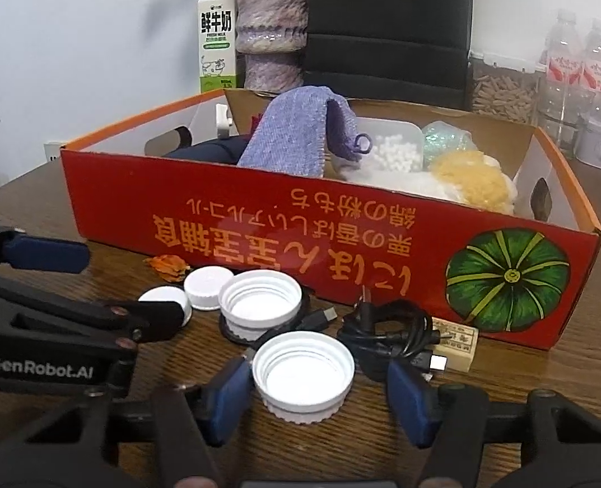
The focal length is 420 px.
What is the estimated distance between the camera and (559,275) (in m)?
0.161

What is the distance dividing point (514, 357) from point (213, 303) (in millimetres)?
157

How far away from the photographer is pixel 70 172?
25.2cm

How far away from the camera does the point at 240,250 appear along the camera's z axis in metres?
0.225

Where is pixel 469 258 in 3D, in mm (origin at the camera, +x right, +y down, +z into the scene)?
(75, 6, 176)

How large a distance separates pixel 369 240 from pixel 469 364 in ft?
0.241

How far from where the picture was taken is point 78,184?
0.253 meters

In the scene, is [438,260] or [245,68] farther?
[245,68]

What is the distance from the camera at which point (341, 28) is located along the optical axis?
0.579 meters

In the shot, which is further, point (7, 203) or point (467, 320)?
point (7, 203)

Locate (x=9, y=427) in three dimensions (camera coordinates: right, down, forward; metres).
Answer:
(-0.134, 0.080, 0.142)

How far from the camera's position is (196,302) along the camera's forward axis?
21.4 centimetres

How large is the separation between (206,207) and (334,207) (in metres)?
0.071

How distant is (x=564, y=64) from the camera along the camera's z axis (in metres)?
0.497

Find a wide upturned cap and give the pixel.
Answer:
[303, 376]

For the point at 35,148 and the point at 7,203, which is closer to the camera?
the point at 7,203

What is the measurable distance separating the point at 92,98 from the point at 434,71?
90.6cm

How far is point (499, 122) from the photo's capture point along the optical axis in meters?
0.334

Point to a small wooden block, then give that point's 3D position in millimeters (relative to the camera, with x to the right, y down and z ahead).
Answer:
(457, 342), at (72, 45, 178)
